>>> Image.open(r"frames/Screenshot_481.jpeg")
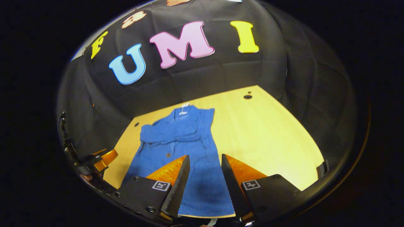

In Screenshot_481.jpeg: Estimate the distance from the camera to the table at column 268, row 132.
about 32.1cm
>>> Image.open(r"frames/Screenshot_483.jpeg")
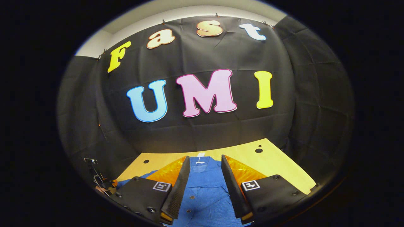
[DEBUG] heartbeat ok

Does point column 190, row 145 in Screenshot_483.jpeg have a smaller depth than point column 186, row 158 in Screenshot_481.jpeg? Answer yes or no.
no
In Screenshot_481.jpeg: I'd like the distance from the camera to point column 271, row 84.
about 66.0cm
